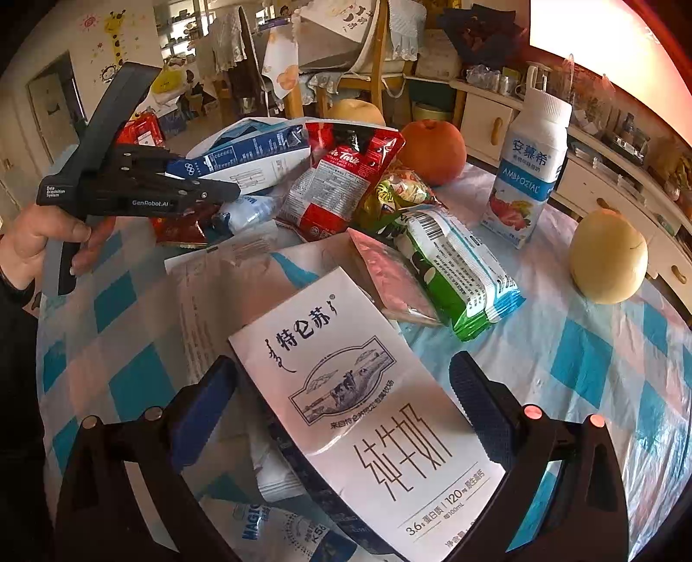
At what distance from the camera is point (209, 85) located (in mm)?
1453

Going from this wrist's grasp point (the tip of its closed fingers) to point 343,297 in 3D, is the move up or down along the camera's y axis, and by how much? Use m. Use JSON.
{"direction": "up", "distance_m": 0.031}

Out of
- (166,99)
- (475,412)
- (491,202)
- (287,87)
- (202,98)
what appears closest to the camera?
(475,412)

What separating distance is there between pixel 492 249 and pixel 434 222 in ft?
0.221

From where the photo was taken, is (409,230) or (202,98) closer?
(409,230)

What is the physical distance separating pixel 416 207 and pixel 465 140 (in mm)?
1244

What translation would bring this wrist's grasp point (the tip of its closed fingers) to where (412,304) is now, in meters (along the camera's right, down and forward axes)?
(0.038, -0.024, 0.015)

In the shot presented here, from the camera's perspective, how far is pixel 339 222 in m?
0.198

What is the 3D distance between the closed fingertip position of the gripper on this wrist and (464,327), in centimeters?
7.5

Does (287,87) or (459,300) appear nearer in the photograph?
(459,300)

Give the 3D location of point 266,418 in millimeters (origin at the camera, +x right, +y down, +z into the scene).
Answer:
(-33, 59, 101)

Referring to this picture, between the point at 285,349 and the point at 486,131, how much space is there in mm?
1349

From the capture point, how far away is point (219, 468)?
4.23 inches

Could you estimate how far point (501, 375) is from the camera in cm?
13.2

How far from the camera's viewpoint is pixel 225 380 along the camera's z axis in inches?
3.74

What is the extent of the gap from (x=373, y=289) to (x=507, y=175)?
14.8 cm

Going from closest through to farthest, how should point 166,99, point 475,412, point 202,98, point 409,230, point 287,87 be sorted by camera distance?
point 475,412
point 409,230
point 287,87
point 166,99
point 202,98

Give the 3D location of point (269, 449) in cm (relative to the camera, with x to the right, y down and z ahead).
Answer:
(-3.1, 7.2, 9.5)

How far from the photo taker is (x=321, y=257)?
15.5 centimetres

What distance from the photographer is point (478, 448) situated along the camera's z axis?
0.077 meters

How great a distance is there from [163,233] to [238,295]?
15.5cm

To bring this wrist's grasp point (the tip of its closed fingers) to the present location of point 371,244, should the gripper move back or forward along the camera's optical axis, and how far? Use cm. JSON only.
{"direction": "forward", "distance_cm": 3.9}

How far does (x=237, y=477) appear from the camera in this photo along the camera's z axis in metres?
0.105

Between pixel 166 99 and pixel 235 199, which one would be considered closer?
pixel 235 199

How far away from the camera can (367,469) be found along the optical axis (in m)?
0.073

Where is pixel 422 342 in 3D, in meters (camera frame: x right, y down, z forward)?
(0.048, 0.036, 0.152)

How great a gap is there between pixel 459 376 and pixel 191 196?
0.195m
